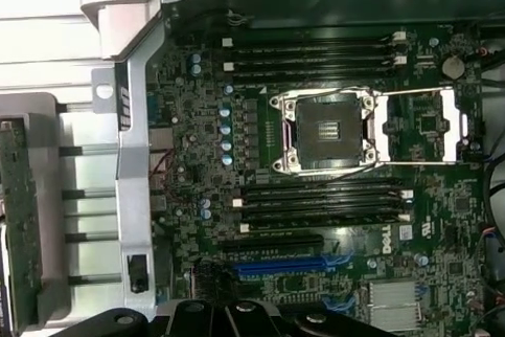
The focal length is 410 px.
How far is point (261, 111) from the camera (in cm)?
36.0
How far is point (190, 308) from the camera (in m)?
0.110
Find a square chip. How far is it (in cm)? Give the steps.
Location: (328, 125)
Edge pixels: (297, 131), (362, 128)
Span in the image = sqrt((362 - 297)^2 + (131 - 128)^2) = 65 px
Actual span ≈ 5.8 cm
Depth = focal length * actual span / span in the image = 410 * 5.8 / 65 = 36.6 cm
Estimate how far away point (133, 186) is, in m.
0.209
